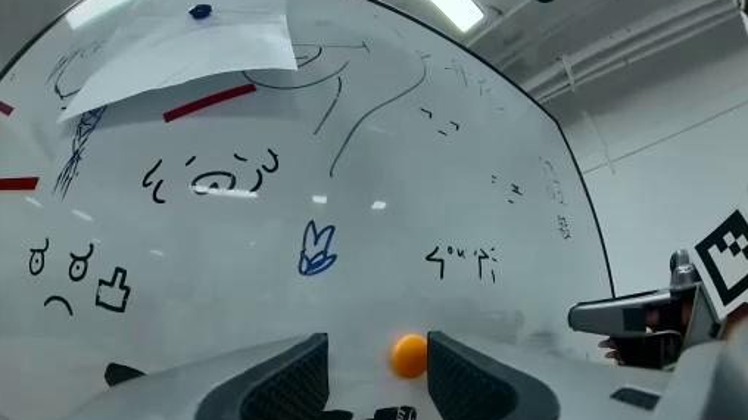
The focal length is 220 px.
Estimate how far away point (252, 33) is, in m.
0.167
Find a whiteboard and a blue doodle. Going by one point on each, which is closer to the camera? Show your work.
Whiteboard: pixel (376, 193), depth ≈ 17.9 cm
Blue doodle: pixel (317, 260), depth ≈ 14.2 cm
Depths: 14.2 < 17.9
Closer to the camera: blue doodle
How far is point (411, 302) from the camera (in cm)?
15.9
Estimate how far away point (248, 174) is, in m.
0.140
